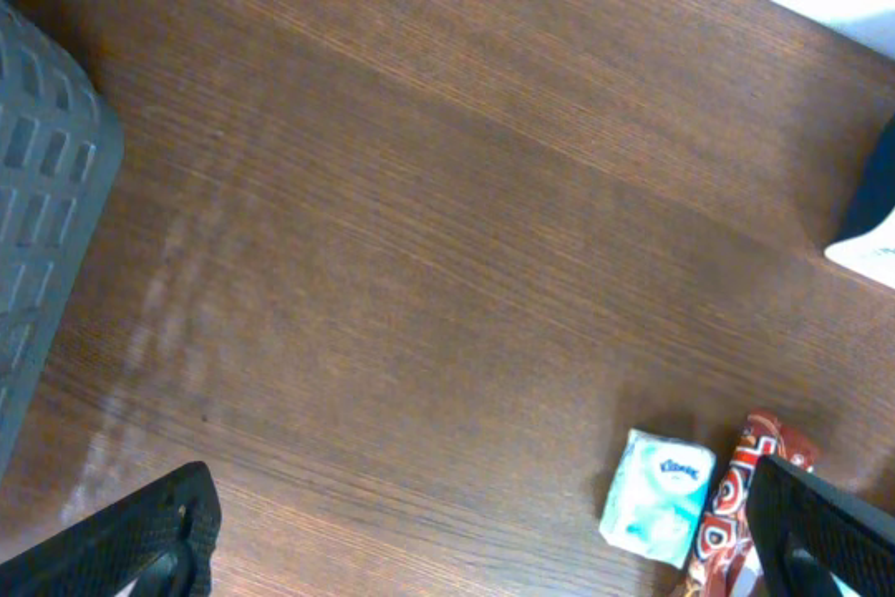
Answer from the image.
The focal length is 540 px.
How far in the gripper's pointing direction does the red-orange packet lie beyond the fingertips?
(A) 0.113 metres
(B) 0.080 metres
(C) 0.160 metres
C
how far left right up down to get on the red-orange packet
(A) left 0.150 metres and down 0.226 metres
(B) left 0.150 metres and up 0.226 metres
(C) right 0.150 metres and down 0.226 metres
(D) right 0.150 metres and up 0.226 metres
C
